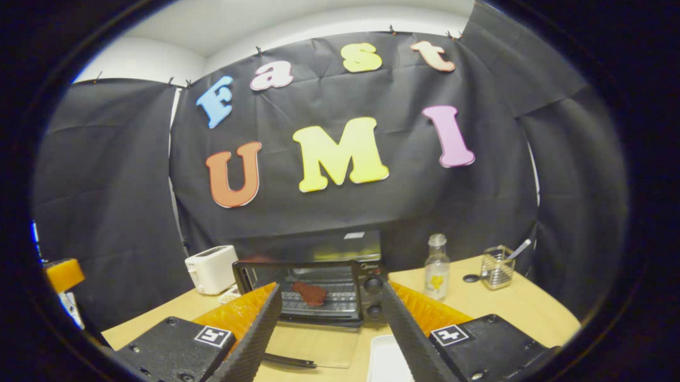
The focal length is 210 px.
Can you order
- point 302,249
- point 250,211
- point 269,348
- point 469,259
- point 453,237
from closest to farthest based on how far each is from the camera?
point 269,348, point 302,249, point 469,259, point 453,237, point 250,211

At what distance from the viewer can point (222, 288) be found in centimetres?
53.4

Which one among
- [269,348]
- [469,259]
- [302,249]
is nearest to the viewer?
[269,348]

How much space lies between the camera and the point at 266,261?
15.15 inches

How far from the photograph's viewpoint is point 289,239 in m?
0.78

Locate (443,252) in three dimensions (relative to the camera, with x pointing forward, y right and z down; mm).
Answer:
(388, 236, 151)

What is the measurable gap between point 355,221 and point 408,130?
46.0 cm

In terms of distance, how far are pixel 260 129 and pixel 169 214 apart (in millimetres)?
629

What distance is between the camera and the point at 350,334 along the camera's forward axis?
31.1 centimetres

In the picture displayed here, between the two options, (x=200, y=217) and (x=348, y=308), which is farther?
(x=200, y=217)

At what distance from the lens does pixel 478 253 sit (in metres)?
0.64

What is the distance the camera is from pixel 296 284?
522 mm

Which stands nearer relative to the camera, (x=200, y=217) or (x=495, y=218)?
(x=495, y=218)

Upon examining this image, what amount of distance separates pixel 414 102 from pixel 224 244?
112.5 cm

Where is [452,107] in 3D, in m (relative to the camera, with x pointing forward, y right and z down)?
(0.694, 0.488, -0.420)

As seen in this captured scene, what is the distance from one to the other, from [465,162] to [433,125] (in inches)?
8.28

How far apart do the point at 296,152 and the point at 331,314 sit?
2.215 feet

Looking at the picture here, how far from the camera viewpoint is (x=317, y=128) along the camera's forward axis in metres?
0.80

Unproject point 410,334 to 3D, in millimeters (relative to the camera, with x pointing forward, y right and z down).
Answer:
(73, 38, 82)

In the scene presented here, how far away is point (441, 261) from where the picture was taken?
0.38 m

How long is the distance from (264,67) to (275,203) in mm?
870

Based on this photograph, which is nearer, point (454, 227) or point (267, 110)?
point (454, 227)

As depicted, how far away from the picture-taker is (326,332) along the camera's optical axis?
0.33 meters
